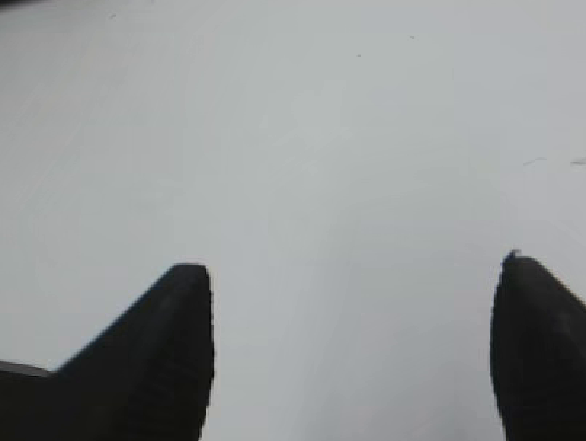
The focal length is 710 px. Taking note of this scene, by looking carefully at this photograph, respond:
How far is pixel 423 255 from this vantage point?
1.197 ft

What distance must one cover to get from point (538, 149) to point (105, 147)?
241 millimetres

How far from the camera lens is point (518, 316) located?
10.5 cm

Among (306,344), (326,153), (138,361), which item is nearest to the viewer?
(138,361)

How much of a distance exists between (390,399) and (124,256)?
5.87 inches

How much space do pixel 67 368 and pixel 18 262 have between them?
0.995 ft

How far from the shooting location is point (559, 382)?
0.296ft

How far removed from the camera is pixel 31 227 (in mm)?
381

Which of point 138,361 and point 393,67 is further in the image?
point 393,67

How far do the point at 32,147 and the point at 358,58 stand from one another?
0.623 feet

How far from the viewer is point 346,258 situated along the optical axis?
366mm

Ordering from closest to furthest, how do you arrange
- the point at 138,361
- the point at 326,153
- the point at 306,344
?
the point at 138,361 < the point at 306,344 < the point at 326,153

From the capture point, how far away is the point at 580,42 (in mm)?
427

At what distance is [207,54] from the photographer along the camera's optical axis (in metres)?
0.430

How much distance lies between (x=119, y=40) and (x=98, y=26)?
0.017 m

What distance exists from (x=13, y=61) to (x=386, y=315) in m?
0.262

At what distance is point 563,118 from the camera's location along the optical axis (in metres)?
0.401

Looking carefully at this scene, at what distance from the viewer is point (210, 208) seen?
1.252 ft

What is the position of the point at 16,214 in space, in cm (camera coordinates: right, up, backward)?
(-14.0, 0.4, -38.5)

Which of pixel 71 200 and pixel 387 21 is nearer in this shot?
pixel 71 200

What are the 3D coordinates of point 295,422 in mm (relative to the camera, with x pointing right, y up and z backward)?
(2, -90, -330)

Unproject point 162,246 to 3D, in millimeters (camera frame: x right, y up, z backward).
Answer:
(-66, -13, -373)
